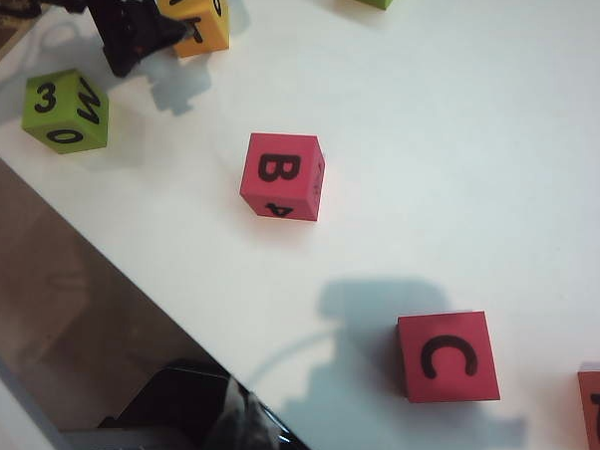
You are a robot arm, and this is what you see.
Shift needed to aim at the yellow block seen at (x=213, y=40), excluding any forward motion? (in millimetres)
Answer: 66 millimeters to the left, 16 millimeters up.
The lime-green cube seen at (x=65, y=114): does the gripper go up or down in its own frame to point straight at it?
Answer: To aim directly at the lime-green cube seen at (x=65, y=114), the end effector must shift, in its own frame, down.
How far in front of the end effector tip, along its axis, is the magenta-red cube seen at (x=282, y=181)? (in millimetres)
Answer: 235 millimeters.
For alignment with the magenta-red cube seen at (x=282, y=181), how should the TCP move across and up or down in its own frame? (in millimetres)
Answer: It's 1 millimeter to the right and 55 millimeters down in the gripper's frame.
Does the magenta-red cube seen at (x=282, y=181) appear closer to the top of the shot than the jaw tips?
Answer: Yes.
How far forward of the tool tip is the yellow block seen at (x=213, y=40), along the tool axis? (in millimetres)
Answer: 386 millimeters.
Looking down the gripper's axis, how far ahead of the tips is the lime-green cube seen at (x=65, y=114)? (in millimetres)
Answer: 314 millimeters.
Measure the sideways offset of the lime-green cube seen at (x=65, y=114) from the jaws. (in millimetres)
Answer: 184 millimeters to the left.
